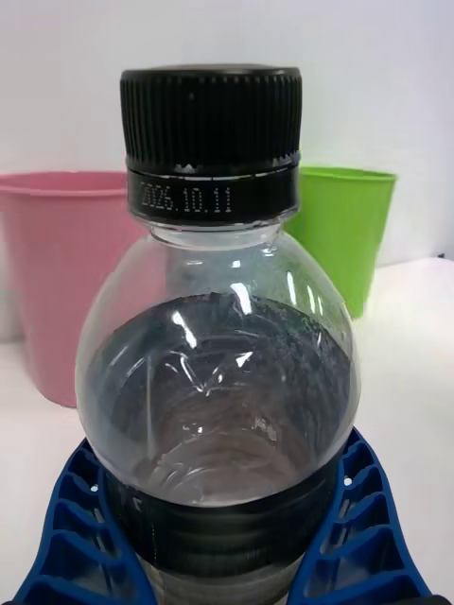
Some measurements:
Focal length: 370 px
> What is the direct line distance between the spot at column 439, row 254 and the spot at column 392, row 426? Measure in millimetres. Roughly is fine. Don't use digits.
Seven hundred twenty-nine millimetres
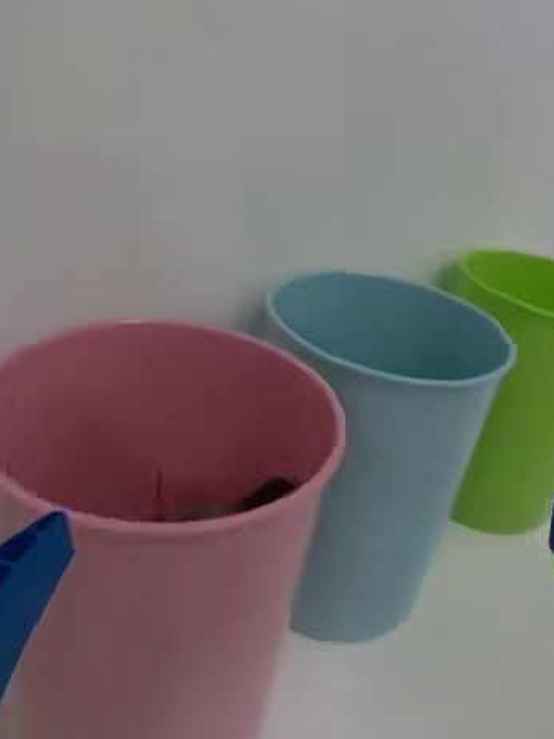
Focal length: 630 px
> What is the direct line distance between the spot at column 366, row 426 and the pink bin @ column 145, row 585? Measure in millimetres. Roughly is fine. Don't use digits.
One hundred sixty-five millimetres
